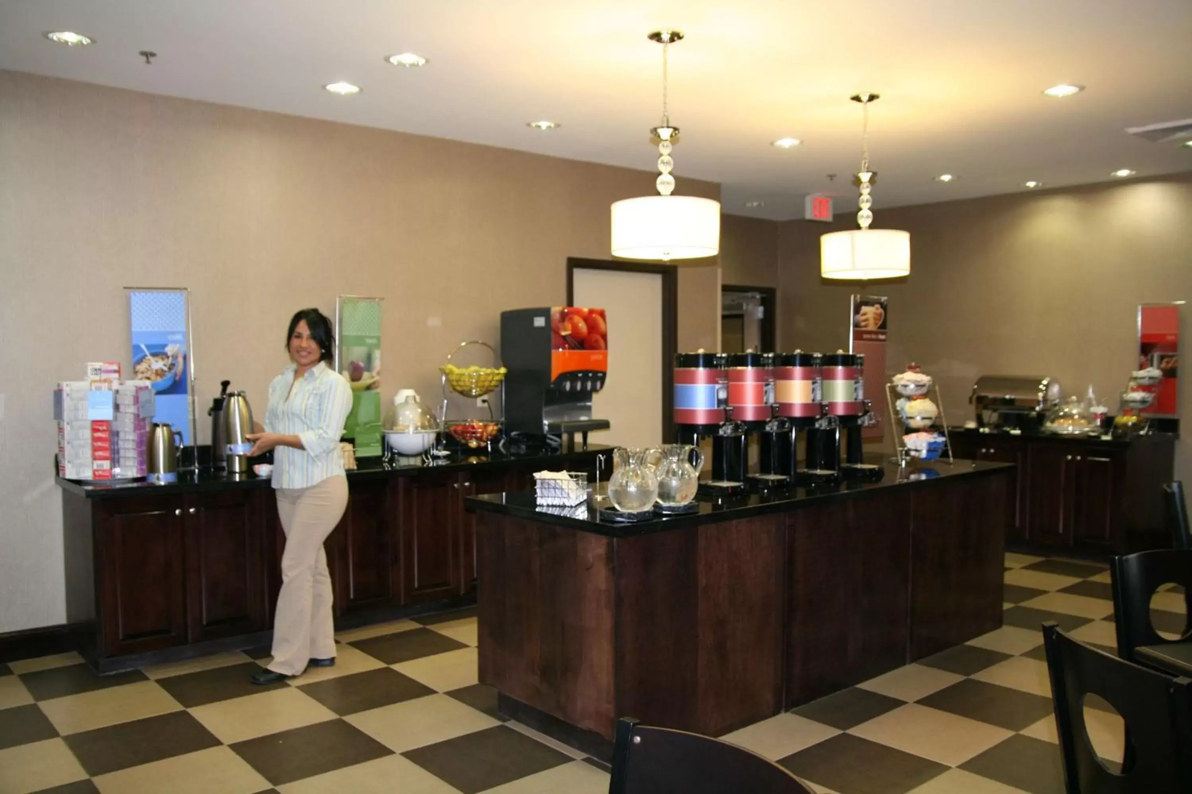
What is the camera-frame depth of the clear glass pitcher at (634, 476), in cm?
330.7
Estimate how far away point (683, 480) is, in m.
3.439
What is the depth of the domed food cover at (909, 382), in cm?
497.7
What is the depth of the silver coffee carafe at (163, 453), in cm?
446.5
